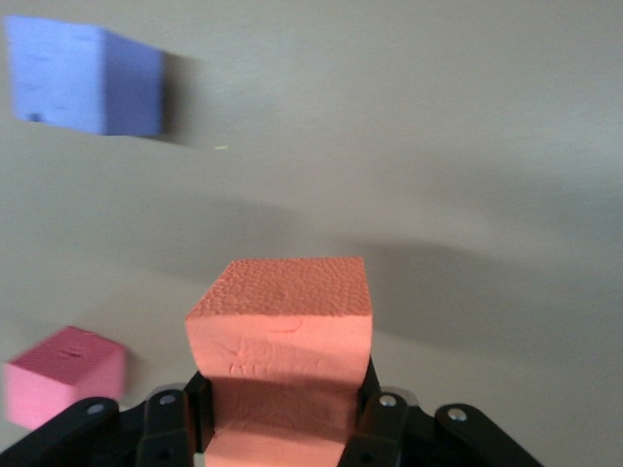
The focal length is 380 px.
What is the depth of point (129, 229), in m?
0.31
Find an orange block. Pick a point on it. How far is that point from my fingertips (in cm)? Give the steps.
Where the fingertips would meet: at (290, 380), depth ≈ 16.4 cm
Orange block: at (279, 330), depth ≈ 11.8 cm
Forward = object depth - fingertip depth = 11.8 - 16.4 = -4.6 cm
Right of the fingertips ≈ -0.1 cm
Down from the fingertips ≈ -3.3 cm
Straight-line distance = √(forward² + right² + down²) = √((-4.6)² + (-0.1)² + (-3.3)²) = 5.7 cm
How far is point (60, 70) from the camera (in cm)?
21.9
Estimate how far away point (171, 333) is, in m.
0.33
